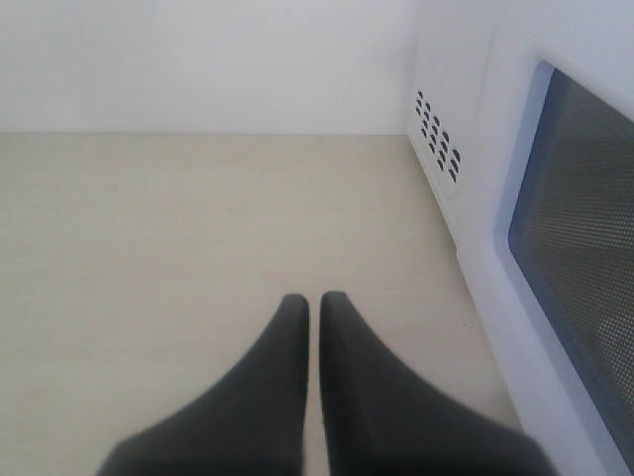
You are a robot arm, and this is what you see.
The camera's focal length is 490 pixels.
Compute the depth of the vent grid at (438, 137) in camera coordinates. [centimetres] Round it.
The depth is 46cm.
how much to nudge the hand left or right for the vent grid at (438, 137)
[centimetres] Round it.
Roughly 12cm to the right for the vent grid at (438, 137).
